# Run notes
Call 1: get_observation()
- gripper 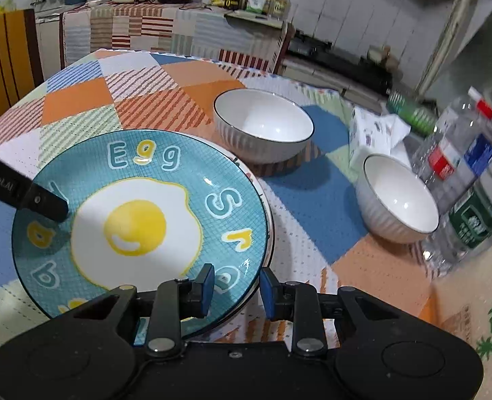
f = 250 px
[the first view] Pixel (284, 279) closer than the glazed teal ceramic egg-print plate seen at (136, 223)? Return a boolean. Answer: false
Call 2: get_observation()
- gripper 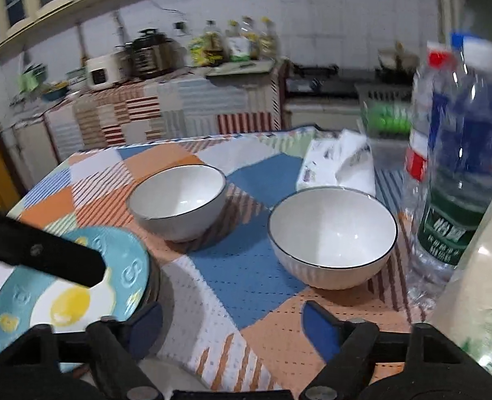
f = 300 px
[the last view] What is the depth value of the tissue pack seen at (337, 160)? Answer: about 36 centimeters
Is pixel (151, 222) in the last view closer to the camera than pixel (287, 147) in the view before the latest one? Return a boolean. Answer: false
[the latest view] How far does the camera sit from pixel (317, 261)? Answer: about 30 centimeters
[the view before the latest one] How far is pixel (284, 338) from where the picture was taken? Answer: about 18 centimeters
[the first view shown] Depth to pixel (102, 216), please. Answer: about 18 centimeters
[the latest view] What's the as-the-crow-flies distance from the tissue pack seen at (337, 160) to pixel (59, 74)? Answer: about 218 centimeters
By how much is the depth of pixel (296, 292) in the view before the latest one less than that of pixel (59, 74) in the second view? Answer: 167 centimeters
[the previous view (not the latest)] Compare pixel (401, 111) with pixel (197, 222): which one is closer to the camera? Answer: pixel (197, 222)
